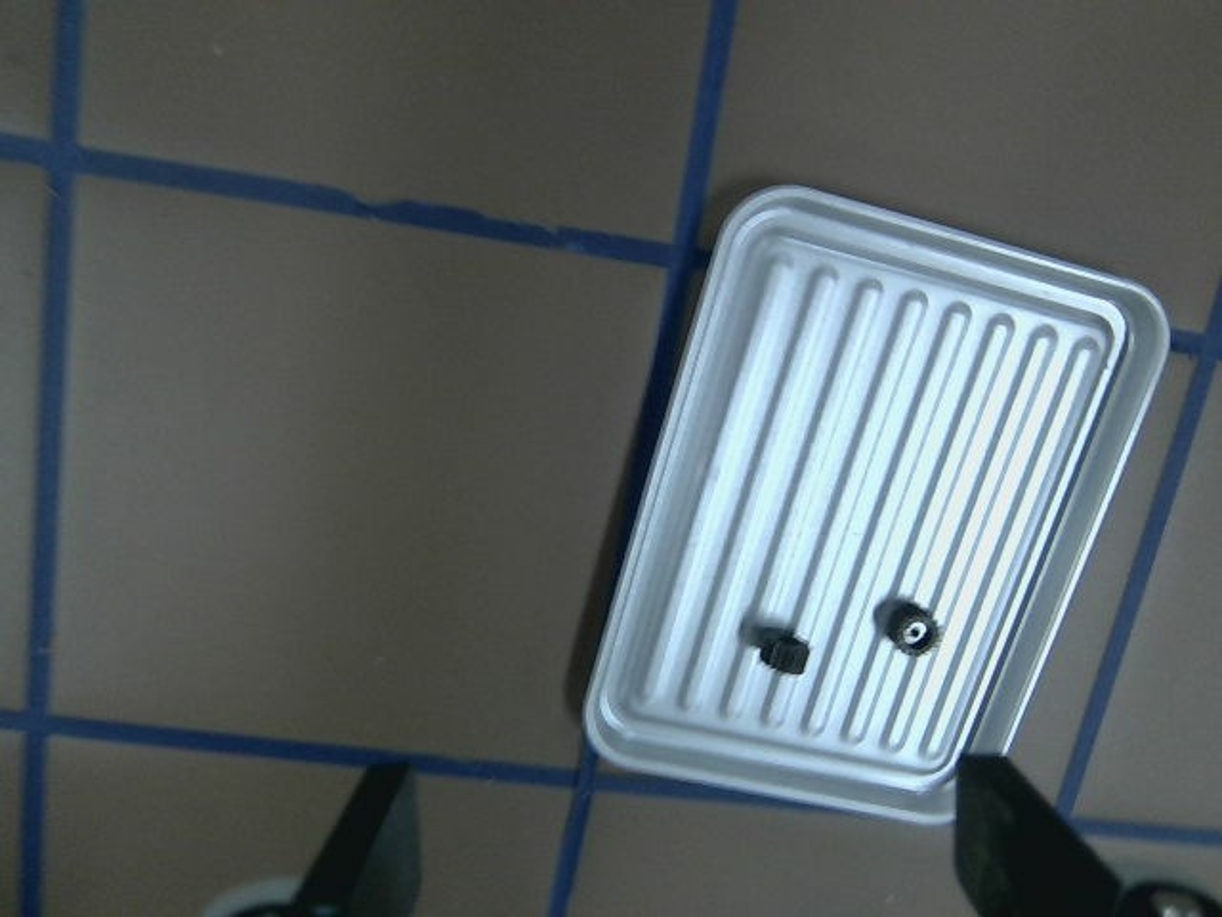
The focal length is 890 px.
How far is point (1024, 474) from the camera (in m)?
0.390
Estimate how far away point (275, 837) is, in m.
0.405
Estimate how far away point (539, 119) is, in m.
0.343
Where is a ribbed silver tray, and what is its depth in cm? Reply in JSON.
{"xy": [909, 400], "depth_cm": 37.9}
